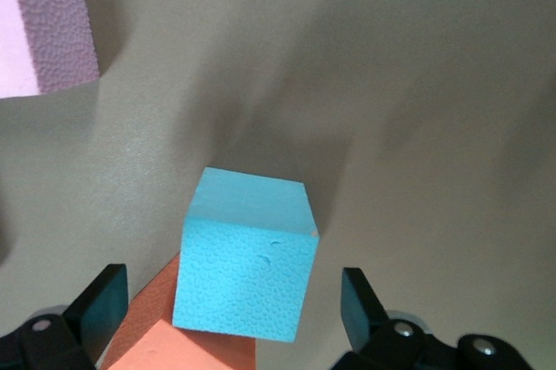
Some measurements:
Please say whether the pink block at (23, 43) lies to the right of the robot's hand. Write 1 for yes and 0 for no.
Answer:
0
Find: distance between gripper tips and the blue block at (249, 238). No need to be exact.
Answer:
1in
